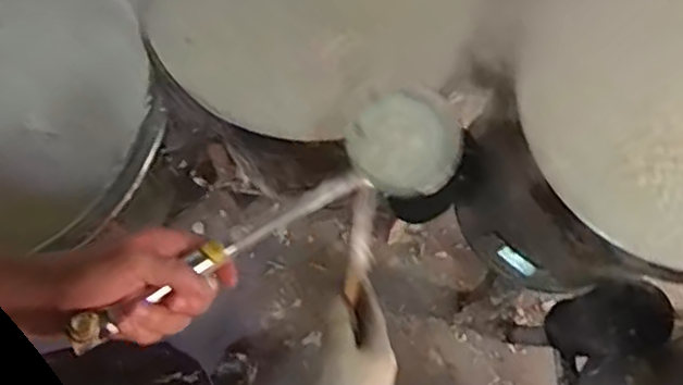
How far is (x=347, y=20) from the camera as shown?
28.87 inches

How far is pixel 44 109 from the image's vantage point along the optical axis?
1011 millimetres

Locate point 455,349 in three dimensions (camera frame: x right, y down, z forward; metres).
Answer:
(0.258, 0.356, 1.524)

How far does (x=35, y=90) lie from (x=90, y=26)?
0.130 meters

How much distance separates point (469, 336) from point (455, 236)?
232 mm

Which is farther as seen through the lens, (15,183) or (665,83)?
(15,183)

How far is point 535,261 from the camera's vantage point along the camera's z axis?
1012 millimetres

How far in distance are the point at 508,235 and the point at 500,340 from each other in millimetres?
562

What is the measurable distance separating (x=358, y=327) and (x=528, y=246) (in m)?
0.487

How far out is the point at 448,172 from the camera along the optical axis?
569 millimetres

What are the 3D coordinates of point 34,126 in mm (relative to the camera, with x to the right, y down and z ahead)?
(-462, -99, 1011)

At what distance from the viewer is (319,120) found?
2.502 feet

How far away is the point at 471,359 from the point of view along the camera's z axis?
4.974ft

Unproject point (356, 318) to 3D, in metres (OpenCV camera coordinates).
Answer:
(0.013, 0.113, 0.606)

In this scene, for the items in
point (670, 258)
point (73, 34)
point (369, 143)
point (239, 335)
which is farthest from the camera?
point (239, 335)

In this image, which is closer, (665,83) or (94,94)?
(665,83)

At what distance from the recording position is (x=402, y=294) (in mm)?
1524

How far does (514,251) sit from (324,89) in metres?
0.437

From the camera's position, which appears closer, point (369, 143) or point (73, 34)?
point (369, 143)

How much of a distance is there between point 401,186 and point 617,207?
0.271 meters

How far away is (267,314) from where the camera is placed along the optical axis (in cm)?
151.5

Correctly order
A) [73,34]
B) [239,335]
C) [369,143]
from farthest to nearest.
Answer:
1. [239,335]
2. [73,34]
3. [369,143]

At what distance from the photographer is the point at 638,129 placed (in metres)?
0.727
